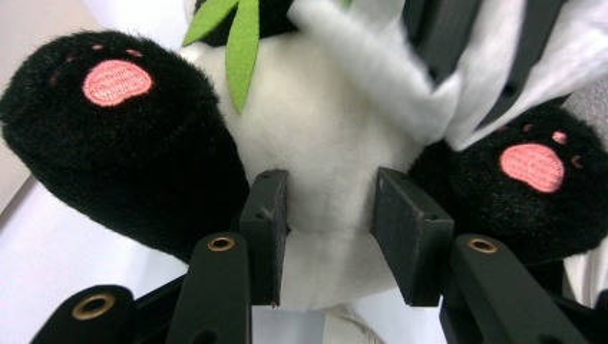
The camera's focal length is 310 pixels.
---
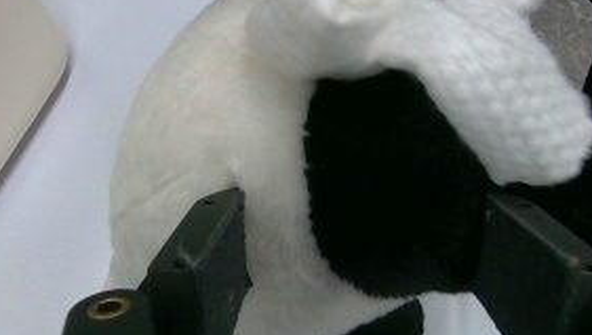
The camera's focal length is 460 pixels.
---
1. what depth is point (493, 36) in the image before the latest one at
I'd say 67mm.
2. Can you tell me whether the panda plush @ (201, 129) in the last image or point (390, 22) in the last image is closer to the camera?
Point (390, 22) in the last image is closest.
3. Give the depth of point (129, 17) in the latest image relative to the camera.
I'd estimate 308mm.
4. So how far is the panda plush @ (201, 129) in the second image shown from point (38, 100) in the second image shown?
My estimate is 211mm.
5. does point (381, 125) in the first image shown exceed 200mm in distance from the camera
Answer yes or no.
no
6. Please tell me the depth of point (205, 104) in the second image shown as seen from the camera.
Looks like 112mm.
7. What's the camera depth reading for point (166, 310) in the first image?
Around 62mm.
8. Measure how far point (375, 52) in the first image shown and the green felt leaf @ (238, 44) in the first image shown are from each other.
I'd say 42mm.
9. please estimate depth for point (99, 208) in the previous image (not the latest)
Close to 80mm.
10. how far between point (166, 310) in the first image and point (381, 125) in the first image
Somewhere around 77mm.
